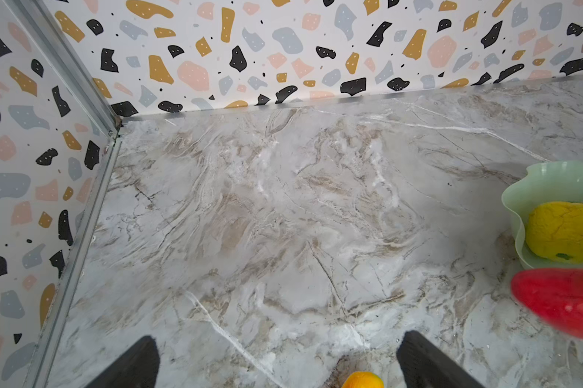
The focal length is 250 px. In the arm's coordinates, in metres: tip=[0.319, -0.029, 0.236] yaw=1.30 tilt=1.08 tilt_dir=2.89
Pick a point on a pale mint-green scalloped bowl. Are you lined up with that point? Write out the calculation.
Pale mint-green scalloped bowl: pixel (516, 201)
Spot straight below the gripper: (283, 378)
Error right in the picture ≈ 0.315 m
Error up in the picture ≈ 0.180 m
Picture right, in the arm's axes = (cos(yaw), sin(yaw)) = (cos(1.30), sin(1.30)) = (0.267, 0.964)
Picture up, in the arm's axes = (-sin(yaw), cos(yaw)) = (-0.964, 0.267)
Move = error right × picture right + error up × picture up = 0.315 × (0.267, 0.964) + 0.180 × (-0.964, 0.267) = (-0.089, 0.352) m
Target = tip + move = (0.319, -0.029) + (-0.089, 0.352) = (0.230, 0.323) m
Distance to move = √((-0.089)² + 0.352²) = 0.363 m
Lined up (within 0.02 m)? 0.363 ≥ 0.02, so no
